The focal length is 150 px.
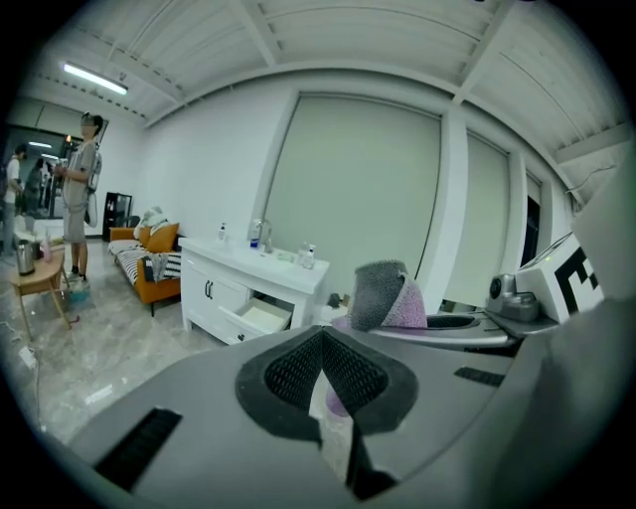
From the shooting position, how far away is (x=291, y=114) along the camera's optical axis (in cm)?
127.3

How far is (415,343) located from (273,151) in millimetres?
1645

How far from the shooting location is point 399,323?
103 millimetres

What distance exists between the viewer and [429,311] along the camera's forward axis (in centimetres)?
105.3

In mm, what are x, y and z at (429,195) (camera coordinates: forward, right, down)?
(1137, 996, -519)

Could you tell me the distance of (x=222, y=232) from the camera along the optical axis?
112.7 cm

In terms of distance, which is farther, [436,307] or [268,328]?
[436,307]

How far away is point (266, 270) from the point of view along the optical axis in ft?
2.32

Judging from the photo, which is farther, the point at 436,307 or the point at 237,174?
the point at 237,174

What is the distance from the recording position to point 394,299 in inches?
4.44

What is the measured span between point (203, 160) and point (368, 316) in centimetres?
218.7

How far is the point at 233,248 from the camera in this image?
3.700ft

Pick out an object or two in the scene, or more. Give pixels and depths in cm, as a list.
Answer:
- open drawer [261, 316]: 77.3 cm
- cloth [389, 295]: 11.5 cm

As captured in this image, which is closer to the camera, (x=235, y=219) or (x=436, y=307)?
(x=436, y=307)

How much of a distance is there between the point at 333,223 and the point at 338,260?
1.111 ft

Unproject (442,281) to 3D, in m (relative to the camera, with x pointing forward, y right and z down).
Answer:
(1.018, 1.005, 0.242)

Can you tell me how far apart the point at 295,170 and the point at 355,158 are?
0.57 m

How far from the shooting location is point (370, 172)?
1.21m
